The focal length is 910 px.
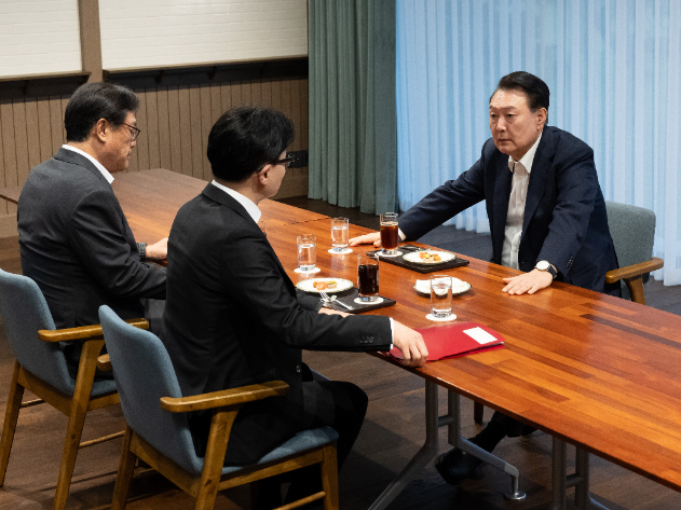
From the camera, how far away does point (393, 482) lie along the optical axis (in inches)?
120

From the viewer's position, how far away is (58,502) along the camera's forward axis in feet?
9.44

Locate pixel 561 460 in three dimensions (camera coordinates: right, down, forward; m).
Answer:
(0.65, 0.61, 2.66)

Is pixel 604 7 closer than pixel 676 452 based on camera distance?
No

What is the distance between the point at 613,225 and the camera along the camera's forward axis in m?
3.58

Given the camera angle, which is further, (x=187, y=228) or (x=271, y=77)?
(x=271, y=77)

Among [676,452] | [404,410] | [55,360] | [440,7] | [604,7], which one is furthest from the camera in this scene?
[440,7]

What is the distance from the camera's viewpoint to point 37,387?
3037mm

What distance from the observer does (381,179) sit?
7.56 meters

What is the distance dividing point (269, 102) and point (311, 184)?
2.71ft

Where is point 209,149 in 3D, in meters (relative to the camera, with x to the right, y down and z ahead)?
(-0.35, -0.29, 2.46)

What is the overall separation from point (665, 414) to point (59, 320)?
194 cm

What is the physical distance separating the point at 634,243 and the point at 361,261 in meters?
1.27

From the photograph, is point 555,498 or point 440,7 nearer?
point 555,498

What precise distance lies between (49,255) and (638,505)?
2147mm

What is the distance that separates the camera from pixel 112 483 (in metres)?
3.30

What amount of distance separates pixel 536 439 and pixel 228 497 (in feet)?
4.06

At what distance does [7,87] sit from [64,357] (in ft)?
14.9

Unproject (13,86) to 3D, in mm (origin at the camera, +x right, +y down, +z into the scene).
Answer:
(-2443, -1258, 6825)

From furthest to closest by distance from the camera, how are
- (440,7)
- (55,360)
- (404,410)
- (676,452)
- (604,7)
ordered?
(440,7), (604,7), (404,410), (55,360), (676,452)

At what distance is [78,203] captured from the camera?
295 centimetres

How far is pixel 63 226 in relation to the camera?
2977 millimetres

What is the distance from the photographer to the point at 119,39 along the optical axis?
725 centimetres
